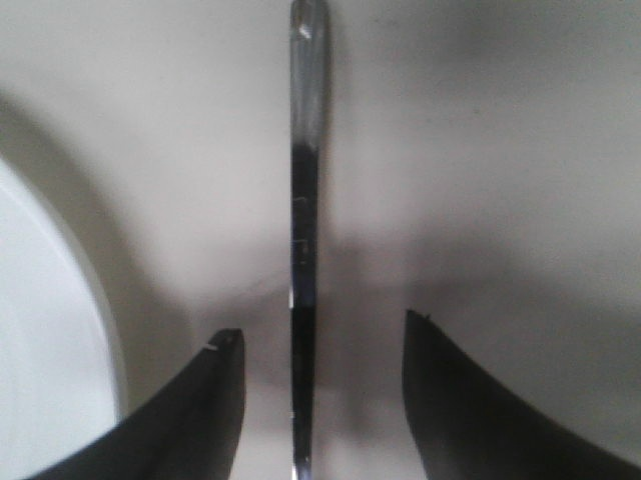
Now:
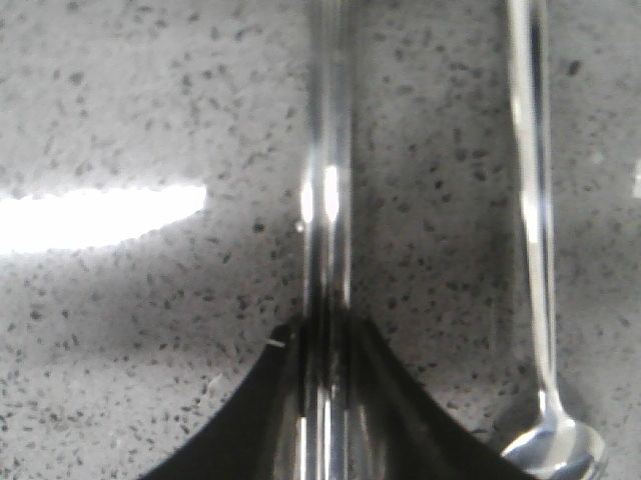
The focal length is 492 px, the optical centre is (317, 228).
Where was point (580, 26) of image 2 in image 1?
out of view
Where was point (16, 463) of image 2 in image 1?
out of view
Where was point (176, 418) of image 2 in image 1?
out of view
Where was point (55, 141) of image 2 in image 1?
out of view
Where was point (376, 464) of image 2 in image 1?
on the gripper
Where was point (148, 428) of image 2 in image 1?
out of view
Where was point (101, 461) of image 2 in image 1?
out of view
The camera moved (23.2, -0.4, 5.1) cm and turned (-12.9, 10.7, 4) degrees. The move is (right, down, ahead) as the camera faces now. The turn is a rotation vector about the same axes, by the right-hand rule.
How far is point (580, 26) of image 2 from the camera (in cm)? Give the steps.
In image 1: out of view, so can't triangulate
Depth by eye ≈ 10.9 cm
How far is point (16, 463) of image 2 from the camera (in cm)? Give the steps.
In image 1: out of view, so can't triangulate
Depth by eye ≈ 12.2 cm
